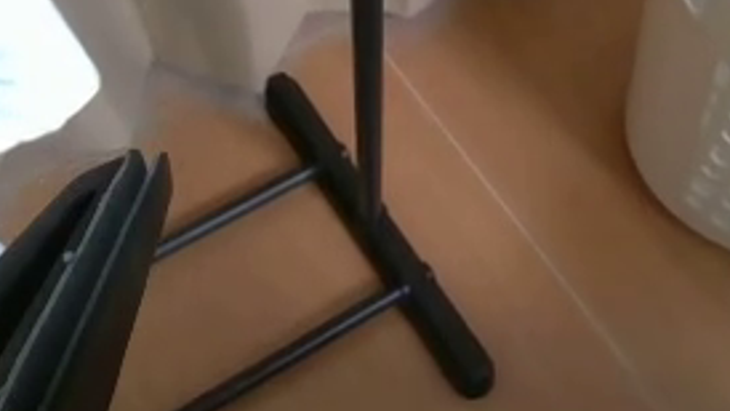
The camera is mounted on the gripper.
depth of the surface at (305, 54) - 103.2 cm.
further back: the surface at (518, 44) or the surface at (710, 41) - The surface at (518, 44).
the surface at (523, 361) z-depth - 85.2 cm.
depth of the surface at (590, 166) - 95.6 cm.
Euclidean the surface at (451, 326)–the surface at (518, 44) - 38.7 cm.
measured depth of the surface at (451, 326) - 83.9 cm.
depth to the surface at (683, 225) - 91.6 cm.
